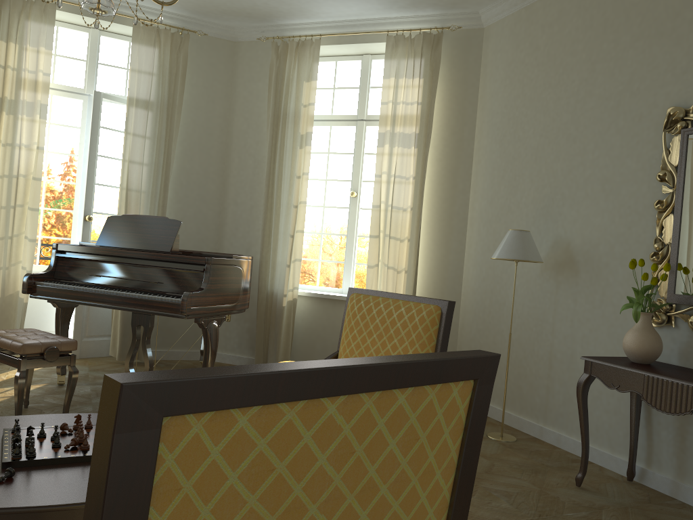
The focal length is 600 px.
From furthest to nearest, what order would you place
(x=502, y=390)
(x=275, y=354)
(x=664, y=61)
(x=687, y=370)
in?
(x=275, y=354)
(x=502, y=390)
(x=664, y=61)
(x=687, y=370)

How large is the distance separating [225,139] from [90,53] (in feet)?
5.25

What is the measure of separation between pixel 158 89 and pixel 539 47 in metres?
3.70

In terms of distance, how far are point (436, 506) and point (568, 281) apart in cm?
373

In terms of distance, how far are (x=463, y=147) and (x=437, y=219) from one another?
2.36 feet

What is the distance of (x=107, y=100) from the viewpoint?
6122 millimetres

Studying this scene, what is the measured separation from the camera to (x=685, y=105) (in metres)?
3.66

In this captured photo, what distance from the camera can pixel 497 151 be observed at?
5.28m

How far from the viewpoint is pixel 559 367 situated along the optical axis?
14.5 feet

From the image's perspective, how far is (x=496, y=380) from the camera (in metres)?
5.06

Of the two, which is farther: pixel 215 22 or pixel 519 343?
pixel 215 22

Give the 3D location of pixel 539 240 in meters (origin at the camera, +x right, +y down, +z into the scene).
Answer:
(1.52, -0.15, 4.72)

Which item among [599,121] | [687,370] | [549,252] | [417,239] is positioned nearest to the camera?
[687,370]

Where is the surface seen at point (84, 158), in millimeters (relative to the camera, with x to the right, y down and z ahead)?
(-2743, -1068, 6295)

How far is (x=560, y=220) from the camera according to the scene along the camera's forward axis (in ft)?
14.9

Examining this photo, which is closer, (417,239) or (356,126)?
(417,239)

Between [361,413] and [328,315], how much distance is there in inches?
207

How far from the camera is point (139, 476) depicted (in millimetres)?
620

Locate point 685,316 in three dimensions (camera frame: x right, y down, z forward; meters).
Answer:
(1.99, 0.33, 3.53)

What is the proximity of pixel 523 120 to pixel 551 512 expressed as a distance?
3132mm

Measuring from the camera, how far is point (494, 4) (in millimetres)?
5328

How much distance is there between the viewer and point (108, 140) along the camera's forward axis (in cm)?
615

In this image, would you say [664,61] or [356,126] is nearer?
[664,61]
